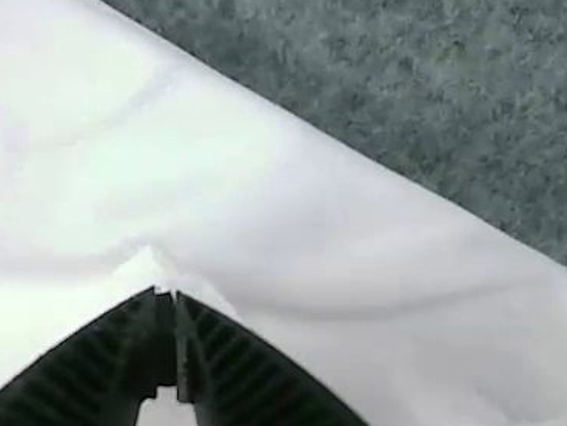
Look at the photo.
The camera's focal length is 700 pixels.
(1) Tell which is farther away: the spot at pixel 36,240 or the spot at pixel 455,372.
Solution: the spot at pixel 455,372
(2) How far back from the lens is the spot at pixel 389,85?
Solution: 158 mm
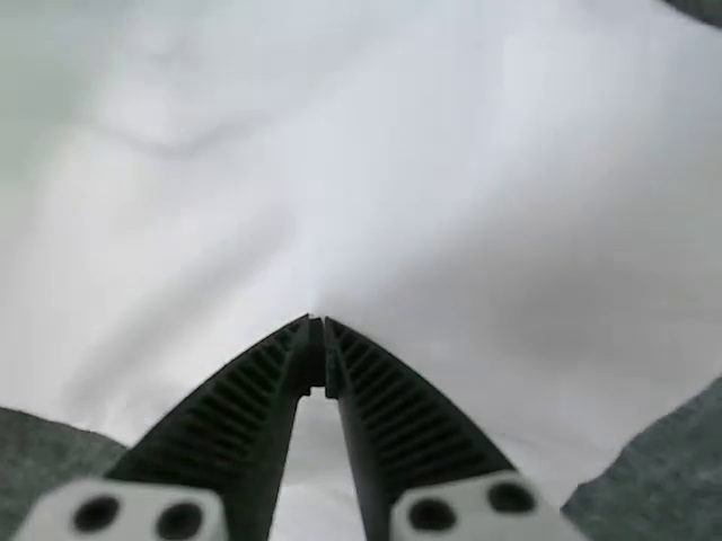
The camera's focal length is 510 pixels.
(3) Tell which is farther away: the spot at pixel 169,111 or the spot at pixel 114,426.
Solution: the spot at pixel 114,426
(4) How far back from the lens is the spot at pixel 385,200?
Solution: 133 mm
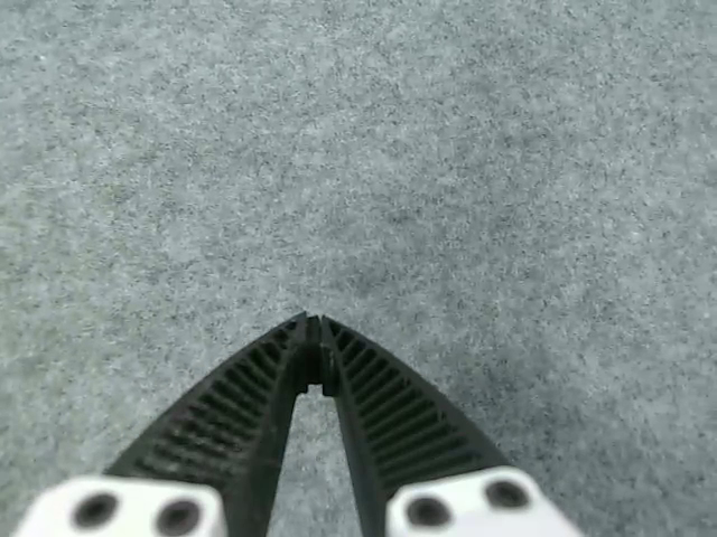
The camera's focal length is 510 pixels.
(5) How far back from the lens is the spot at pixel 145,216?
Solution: 195 mm
